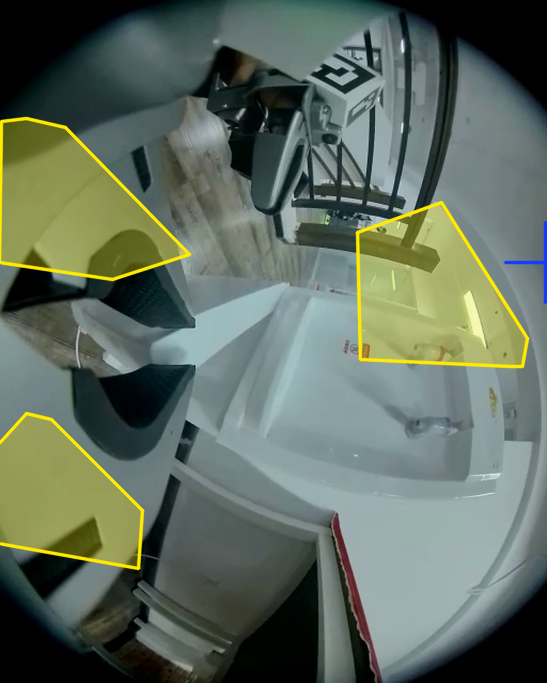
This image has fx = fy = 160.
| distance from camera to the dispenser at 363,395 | 208mm |
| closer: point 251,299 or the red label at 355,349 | point 251,299 |
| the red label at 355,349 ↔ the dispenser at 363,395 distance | 77mm |
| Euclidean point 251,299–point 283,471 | 200mm |
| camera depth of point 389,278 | 2995mm |
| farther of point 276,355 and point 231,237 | point 231,237 |
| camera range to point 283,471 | 152mm |
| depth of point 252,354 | 240mm |
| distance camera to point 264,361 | 223mm |
